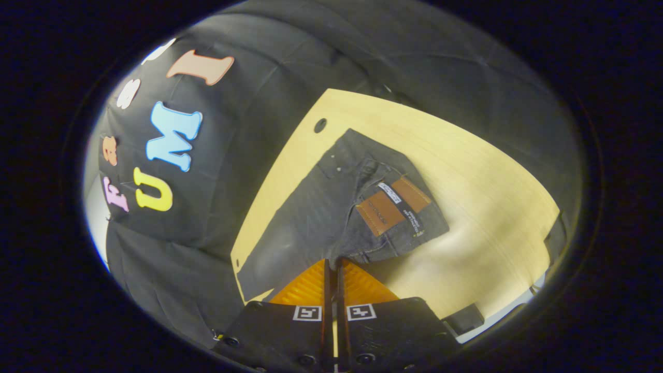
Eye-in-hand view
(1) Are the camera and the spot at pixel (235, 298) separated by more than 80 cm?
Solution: Yes
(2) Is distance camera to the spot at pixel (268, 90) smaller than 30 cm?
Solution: No
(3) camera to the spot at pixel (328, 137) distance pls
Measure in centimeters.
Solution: 43.8 cm
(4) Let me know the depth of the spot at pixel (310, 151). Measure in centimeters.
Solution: 48.3 cm
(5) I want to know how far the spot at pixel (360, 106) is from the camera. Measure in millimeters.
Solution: 383 mm
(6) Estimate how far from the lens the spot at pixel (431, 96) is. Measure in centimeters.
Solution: 44.5 cm
